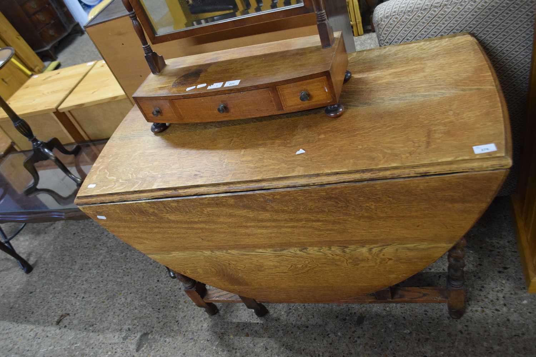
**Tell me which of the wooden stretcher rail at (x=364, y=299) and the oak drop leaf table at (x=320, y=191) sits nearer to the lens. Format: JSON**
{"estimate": "oak drop leaf table"}

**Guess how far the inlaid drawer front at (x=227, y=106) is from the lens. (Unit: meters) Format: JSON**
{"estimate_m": 1.303}

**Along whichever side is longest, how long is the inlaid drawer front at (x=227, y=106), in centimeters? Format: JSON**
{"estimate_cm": 21.8}

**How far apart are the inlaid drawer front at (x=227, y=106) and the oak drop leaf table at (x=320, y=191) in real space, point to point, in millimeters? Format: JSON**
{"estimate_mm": 315}

